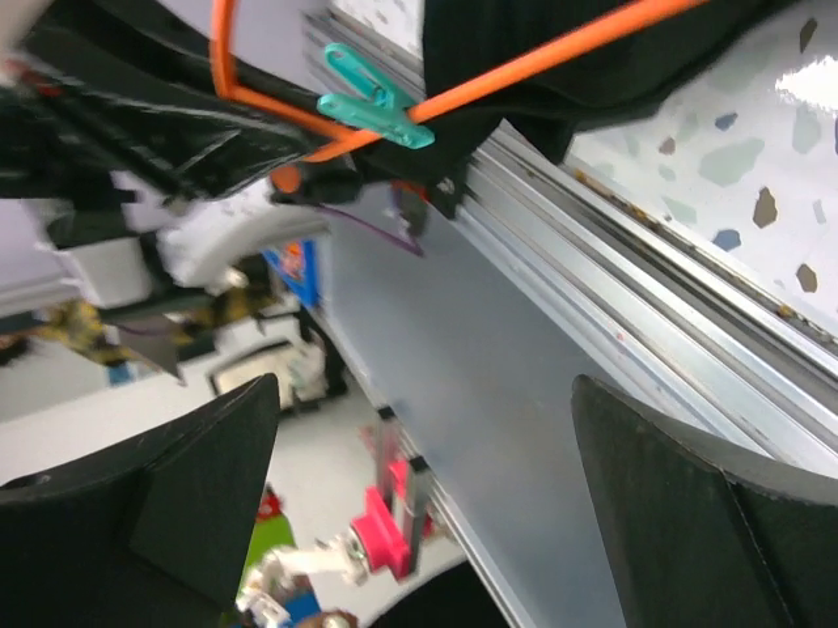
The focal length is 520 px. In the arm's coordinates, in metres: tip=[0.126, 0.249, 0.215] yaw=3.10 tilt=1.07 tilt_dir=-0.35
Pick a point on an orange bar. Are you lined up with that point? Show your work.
Orange bar: pixel (568, 46)
Spot straight below the gripper: (816, 233)
Gap right in the image ≈ -0.042 m
Gap up in the image ≈ 0.079 m
Image right, in the arm's axes = (cos(yaw), sin(yaw)) = (cos(3.10), sin(3.10)) = (-0.999, 0.042)
Image up, in the arm's axes = (-sin(yaw), cos(yaw)) = (-0.042, -0.999)
Move = gap right × image right + gap up × image up = -0.042 × (-0.999, 0.042) + 0.079 × (-0.042, -0.999) = (0.039, -0.081) m
Target = tip + move = (0.126, 0.249) + (0.039, -0.081) = (0.165, 0.168) m
Length of the move = √(0.039² + (-0.081)²) = 0.090 m
Lined up (within 0.02 m)? 0.090 ≥ 0.02, so no
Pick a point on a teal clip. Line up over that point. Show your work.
Teal clip: pixel (380, 114)
Spot straight below the gripper: (816, 233)
Gap right in the image ≈ -0.098 m
Gap up in the image ≈ 0.051 m
Image right, in the arm's axes = (cos(yaw), sin(yaw)) = (cos(3.10), sin(3.10)) = (-0.999, 0.042)
Image up, in the arm's axes = (-sin(yaw), cos(yaw)) = (-0.042, -0.999)
Move = gap right × image right + gap up × image up = -0.098 × (-0.999, 0.042) + 0.051 × (-0.042, -0.999) = (0.096, -0.055) m
Target = tip + move = (0.126, 0.249) + (0.096, -0.055) = (0.222, 0.194) m
Length of the move = √(0.096² + (-0.055)²) = 0.111 m
Lined up before moving (within 0.02 m)? 0.111 ≥ 0.02, so no
